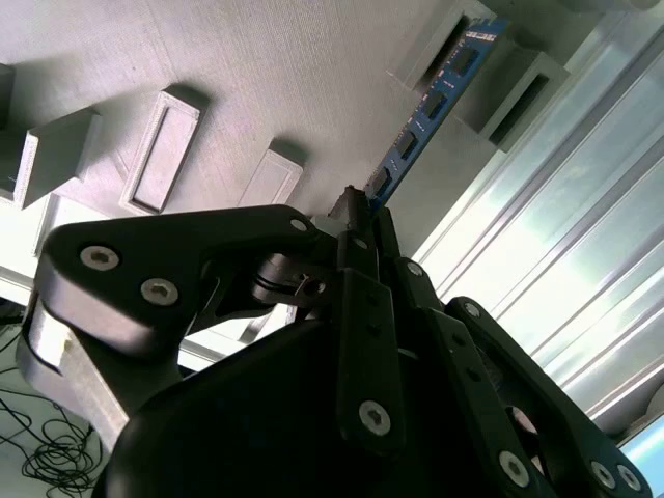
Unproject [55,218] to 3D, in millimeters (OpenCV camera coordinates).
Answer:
(-141, -14, 208)

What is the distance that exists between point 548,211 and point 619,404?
0.170 metres

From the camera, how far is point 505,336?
0.111 m

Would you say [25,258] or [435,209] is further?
[25,258]

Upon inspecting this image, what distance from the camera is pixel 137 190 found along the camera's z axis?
0.597 feet

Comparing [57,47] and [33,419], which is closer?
[57,47]

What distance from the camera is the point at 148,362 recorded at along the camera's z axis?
0.229 ft

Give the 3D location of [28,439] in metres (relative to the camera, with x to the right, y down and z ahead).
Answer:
(-1.069, 0.683, 1.437)

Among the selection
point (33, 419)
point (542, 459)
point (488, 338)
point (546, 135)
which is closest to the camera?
point (542, 459)

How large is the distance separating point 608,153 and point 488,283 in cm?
8.7

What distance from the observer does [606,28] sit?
0.545 ft

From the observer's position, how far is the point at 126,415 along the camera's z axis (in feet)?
0.201

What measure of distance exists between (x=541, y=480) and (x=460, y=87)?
4.45 inches

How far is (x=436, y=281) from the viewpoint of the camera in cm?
22.9

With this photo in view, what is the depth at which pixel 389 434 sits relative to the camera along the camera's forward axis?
63 millimetres

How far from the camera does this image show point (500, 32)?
0.128m

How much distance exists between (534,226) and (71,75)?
0.739ft

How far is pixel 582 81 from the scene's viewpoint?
0.176 metres

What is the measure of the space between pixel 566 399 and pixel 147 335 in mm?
93

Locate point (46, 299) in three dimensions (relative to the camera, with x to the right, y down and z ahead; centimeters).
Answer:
(-4.9, 0.9, 6.9)

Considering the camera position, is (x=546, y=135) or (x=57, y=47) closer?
(x=57, y=47)

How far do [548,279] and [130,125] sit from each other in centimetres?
22.7

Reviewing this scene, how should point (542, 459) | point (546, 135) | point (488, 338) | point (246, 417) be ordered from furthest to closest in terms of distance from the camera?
1. point (546, 135)
2. point (488, 338)
3. point (542, 459)
4. point (246, 417)
